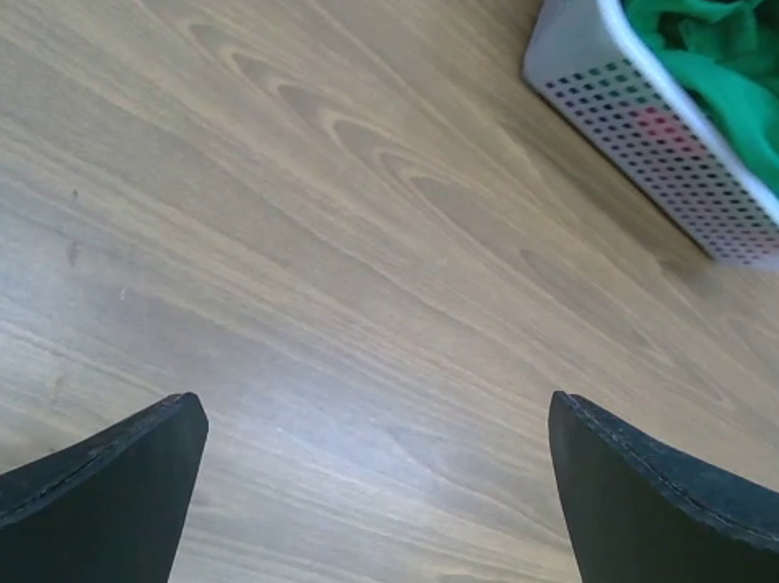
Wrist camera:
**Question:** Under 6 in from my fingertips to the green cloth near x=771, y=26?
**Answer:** No.

